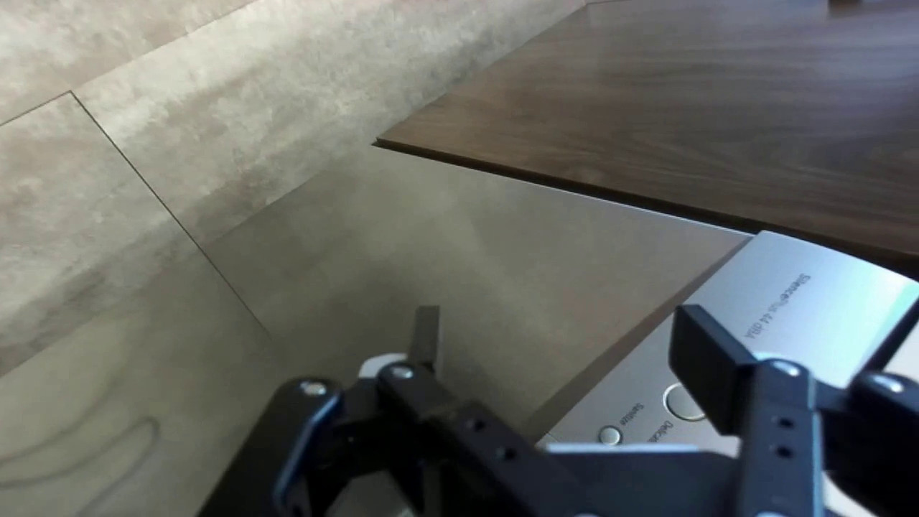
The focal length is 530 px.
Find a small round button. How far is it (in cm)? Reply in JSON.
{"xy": [680, 404], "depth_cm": 26.8}
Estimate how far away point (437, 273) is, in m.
0.46
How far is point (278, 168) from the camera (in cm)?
89.2
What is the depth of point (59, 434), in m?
0.48
